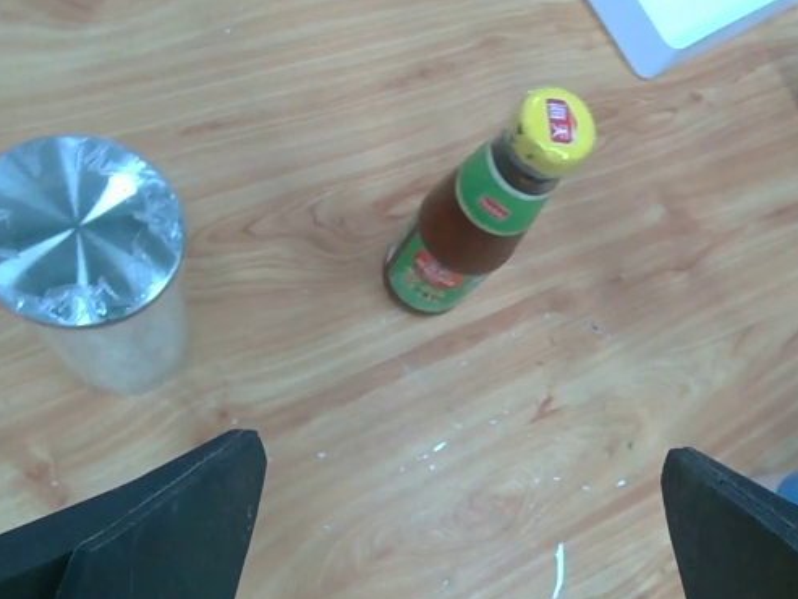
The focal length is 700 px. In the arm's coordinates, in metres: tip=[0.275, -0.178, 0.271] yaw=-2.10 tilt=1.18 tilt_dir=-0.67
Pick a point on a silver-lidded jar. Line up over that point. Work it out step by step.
Silver-lidded jar: at (70, 214)
Going straight down, the gripper lands at: (312, 520)
Gap right in the image: about -0.107 m
Gap up in the image: about 0.087 m
Image right, in the arm's axes = (cos(yaw), sin(yaw)) = (cos(-2.10), sin(-2.10)) = (-0.505, -0.863)
Image up, in the arm's axes = (-sin(yaw), cos(yaw)) = (0.863, -0.505)
Move = gap right * image right + gap up * image up = -0.107 * (-0.505, -0.863) + 0.087 * (0.863, -0.505) = (0.129, 0.048) m
Goal = tip + move = (0.275, -0.178) + (0.129, 0.048) = (0.404, -0.130) m
Distance to move = sqrt(0.129^2 + 0.048^2) = 0.138 m
Lined up before the move (within 0.02 m)? 0.138 >= 0.02, so no
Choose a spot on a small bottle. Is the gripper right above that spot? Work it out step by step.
Small bottle: at (476, 214)
Going straight down, the gripper lands at: (312, 520)
Gap right in the image: about 0.047 m
Gap up in the image: about 0.128 m
Image right, in the arm's axes = (cos(yaw), sin(yaw)) = (cos(-2.10), sin(-2.10)) = (-0.505, -0.863)
Image up, in the arm's axes = (-sin(yaw), cos(yaw)) = (0.863, -0.505)
Move = gap right * image right + gap up * image up = 0.047 * (-0.505, -0.863) + 0.128 * (0.863, -0.505) = (0.087, -0.105) m
Goal = tip + move = (0.275, -0.178) + (0.087, -0.105) = (0.362, -0.283) m
Distance to move = sqrt(0.087^2 + (-0.105)^2) = 0.136 m
Lined up (within 0.02 m)? 0.136 >= 0.02, so no
